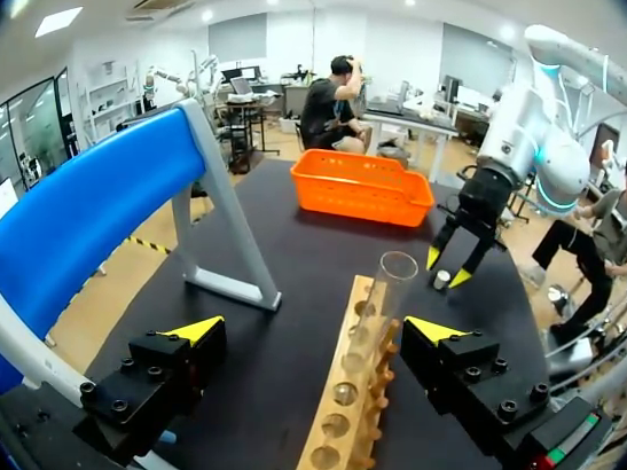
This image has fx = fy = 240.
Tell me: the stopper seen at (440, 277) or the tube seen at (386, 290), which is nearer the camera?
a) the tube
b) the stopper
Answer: a)
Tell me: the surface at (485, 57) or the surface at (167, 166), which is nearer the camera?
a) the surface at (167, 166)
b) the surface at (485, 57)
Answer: a)
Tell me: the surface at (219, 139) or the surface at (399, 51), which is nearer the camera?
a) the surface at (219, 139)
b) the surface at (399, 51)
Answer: a)
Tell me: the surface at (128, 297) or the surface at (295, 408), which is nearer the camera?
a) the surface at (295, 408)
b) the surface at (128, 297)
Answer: a)
